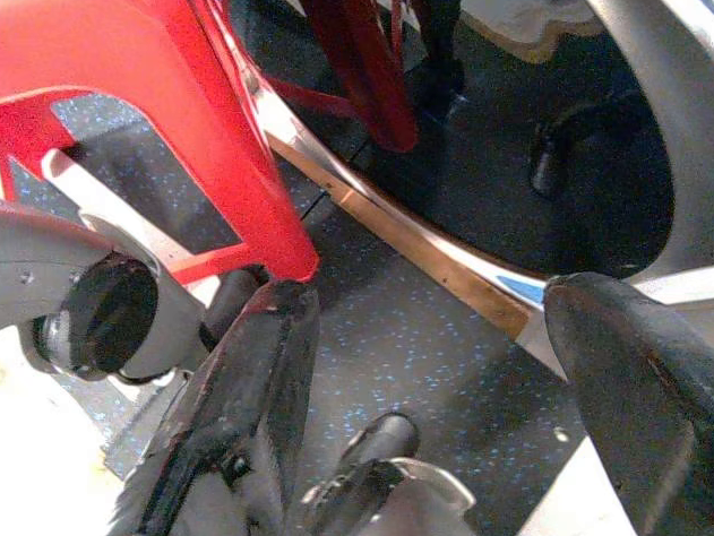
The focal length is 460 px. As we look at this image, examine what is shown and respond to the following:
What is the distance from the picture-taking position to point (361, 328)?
66.0 cm

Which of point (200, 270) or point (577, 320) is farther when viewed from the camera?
point (200, 270)

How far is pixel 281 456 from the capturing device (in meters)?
0.069

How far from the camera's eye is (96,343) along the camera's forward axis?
28.4 cm

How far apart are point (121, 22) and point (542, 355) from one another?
615 millimetres

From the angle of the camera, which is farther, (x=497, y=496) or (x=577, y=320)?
(x=497, y=496)

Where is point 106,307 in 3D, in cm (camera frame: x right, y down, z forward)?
(-15.4, 2.4, 28.3)

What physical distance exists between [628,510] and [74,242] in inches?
11.07

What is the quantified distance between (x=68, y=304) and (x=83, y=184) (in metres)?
0.594

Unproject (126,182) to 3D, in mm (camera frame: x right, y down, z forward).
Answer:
(-377, -139, 748)

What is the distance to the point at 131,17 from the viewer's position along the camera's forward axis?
0.874ft

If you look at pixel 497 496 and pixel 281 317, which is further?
pixel 497 496

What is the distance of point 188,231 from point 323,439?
378mm

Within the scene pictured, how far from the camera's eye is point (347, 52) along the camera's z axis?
1.552 feet

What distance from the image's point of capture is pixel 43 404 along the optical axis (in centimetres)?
72.0

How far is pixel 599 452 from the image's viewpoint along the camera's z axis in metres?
0.081

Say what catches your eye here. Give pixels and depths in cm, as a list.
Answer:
- red stool (145,100): 31.7 cm

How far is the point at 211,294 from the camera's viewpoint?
0.690m
